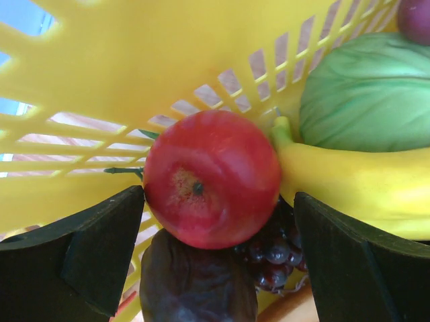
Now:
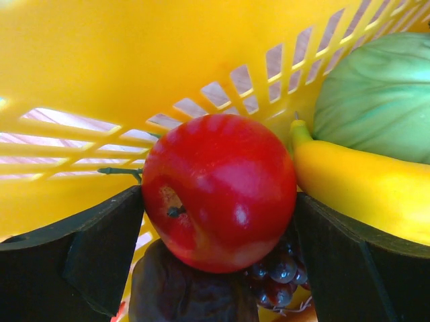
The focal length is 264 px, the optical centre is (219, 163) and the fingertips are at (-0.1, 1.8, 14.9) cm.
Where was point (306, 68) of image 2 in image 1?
[290, 67]
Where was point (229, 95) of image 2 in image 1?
[220, 95]
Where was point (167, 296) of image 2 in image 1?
[173, 274]
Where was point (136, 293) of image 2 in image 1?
[146, 275]
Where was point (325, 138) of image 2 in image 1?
[307, 131]
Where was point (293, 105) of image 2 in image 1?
[283, 103]
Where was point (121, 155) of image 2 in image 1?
[128, 154]
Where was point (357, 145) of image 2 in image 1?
[332, 136]
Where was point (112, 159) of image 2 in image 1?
[120, 157]
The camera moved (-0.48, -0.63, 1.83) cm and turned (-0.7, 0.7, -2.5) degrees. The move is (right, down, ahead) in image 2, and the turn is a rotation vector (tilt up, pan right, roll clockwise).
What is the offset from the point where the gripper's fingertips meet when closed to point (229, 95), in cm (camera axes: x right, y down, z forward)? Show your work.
Same point in image 1: (220, 95)
Lens distortion: small
With the camera's turn undone = (220, 95) rotated by (0.7, -0.7, 2.5) degrees = (220, 92)
Disparity in x = 220 - 229 = -9 px, too small to triangulate
Depth ≈ 14.1 cm
Right of the camera = (x - centre x) · depth / focal length = (229 - 219) · 14.1 / 264 = 0.5 cm
Down from the camera = (y - centre y) · depth / focal length = (95 - 163) · 14.1 / 264 = -3.6 cm
Offset = (right, down, depth) - fingertips = (0.5, -3.6, 14.1) - (-0.1, 1.8, 14.9) = (0.6, -5.4, -0.8) cm
Between the fingers? no
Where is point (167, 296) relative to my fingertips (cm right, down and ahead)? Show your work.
Same point in image 1: (173, 274)
Lens distortion: small
With the camera's turn undone = (173, 274) rotated by (0.7, -0.7, 2.5) degrees = (165, 268)
Disparity in y = 268 - 296 = -28 px
Pixels from centre = 268 - 163 = 105 px
Depth = (focal length · move down - pixels from centre · move ahead) / disparity = (264 · (-0.63) - 105 · 1.83) / (-28) = (-166.32 - 192.15) / (-28) = -358.47 / (-28) = 12.8 cm
Right of the camera = (x - centre x) · depth / focal length = (167 - 219) · 12.8 / 264 = -2.5 cm
Down from the camera = (y - centre y) · depth / focal length = (296 - 163) · 12.8 / 264 = 6.4 cm
Offset = (right, down, depth) - fingertips = (-2.5, 6.4, 12.8) - (-0.1, 1.8, 14.9) = (-2.4, 4.6, -2.1) cm
Between the fingers? no
